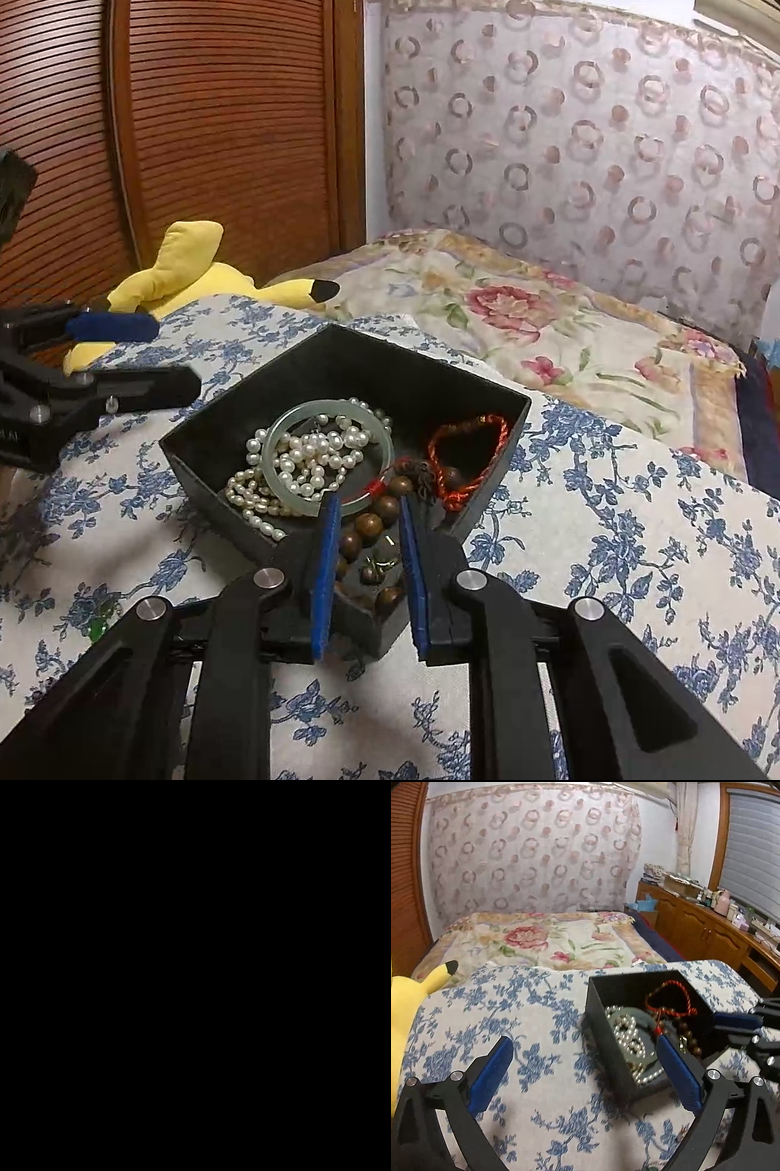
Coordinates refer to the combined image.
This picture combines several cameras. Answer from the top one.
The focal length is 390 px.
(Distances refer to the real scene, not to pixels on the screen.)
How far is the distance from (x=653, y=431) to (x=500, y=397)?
0.659 m

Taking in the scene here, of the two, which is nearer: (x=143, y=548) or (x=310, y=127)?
(x=143, y=548)

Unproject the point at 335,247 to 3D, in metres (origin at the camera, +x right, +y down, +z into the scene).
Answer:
(-0.192, -0.517, 1.327)

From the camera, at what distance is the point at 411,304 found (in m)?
0.985

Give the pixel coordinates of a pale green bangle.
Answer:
(278, 433)

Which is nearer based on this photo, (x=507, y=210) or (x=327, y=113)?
(x=327, y=113)

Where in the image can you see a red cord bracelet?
(466, 445)

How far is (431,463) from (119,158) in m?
0.875

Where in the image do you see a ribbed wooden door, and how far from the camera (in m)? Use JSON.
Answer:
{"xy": [122, 145], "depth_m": 0.543}

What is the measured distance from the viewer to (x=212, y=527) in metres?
0.182

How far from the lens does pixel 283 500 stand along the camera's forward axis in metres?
0.185

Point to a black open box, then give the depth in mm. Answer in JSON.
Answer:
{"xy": [434, 389], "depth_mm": 209}

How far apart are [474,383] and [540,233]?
1903mm

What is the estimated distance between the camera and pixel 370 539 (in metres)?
0.175

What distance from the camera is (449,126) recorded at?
1664mm

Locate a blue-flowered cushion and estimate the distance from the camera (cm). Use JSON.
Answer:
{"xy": [623, 521], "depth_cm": 18.4}

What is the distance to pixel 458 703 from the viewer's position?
117mm

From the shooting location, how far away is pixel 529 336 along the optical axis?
89.6 centimetres

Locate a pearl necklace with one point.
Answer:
(309, 458)

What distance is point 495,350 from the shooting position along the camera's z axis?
0.815 metres

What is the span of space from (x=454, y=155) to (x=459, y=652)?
2156 mm

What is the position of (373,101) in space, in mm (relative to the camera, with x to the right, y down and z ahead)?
(-65, -1627, 1725)
